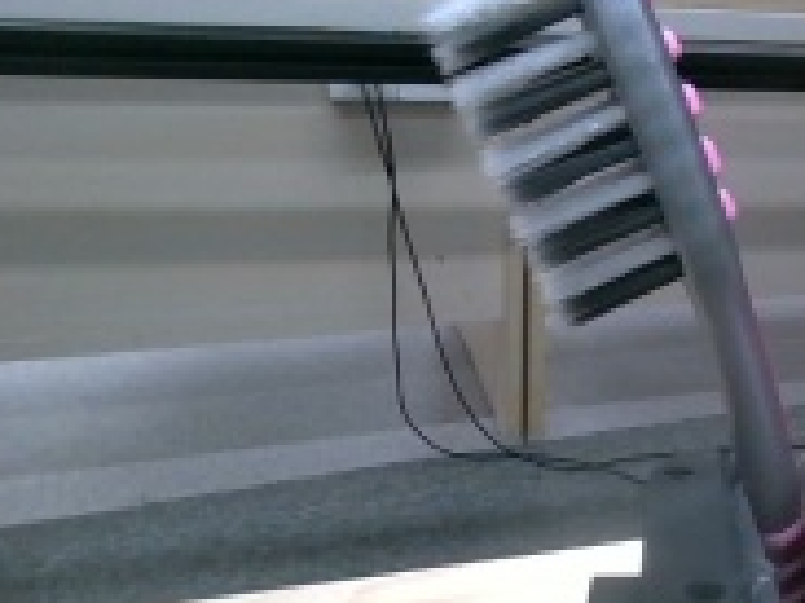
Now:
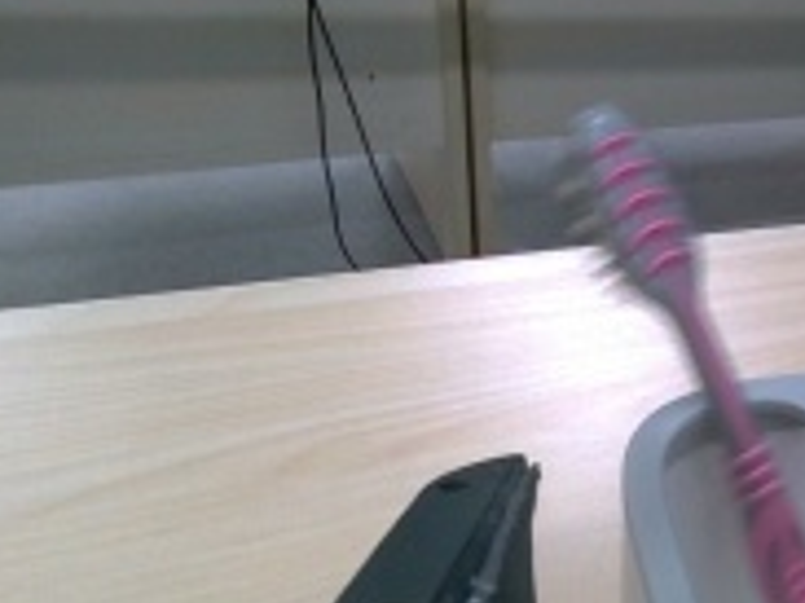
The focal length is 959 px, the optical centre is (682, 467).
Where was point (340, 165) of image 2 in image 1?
[406, 331]
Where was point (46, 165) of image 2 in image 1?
[142, 333]
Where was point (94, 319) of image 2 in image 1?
out of view
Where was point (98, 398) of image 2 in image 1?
out of view
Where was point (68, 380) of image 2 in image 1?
out of view
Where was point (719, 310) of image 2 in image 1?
out of view
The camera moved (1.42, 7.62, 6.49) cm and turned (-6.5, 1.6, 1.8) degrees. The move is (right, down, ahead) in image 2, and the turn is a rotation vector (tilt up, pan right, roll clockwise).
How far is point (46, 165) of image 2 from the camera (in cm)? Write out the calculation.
Same point in image 1: (142, 333)
Lens distortion: too large to triangulate
Estimated depth ≈ 120.4 cm
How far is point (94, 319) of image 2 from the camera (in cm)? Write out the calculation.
Same point in image 1: out of view, so can't triangulate
Estimated depth ≈ 34.2 cm
